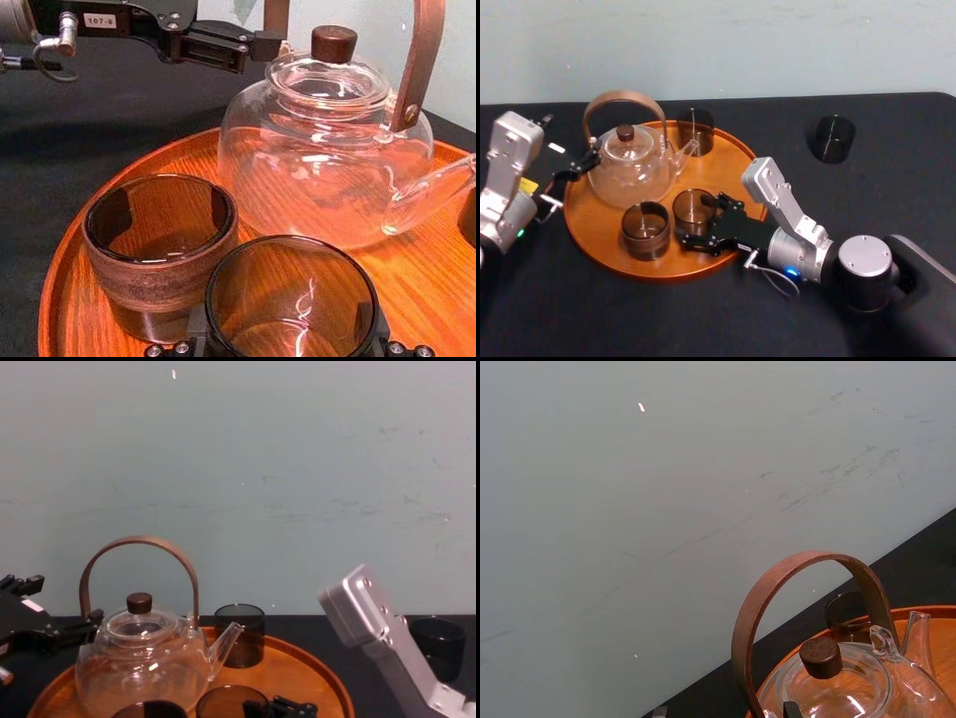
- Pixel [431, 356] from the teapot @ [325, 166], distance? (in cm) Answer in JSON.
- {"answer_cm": 11.1}
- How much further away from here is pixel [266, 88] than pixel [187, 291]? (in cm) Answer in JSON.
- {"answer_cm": 7.3}
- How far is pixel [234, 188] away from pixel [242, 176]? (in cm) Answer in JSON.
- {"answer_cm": 1.5}
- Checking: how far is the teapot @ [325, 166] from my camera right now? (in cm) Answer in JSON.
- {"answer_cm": 22.0}
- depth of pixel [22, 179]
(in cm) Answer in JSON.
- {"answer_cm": 33.3}
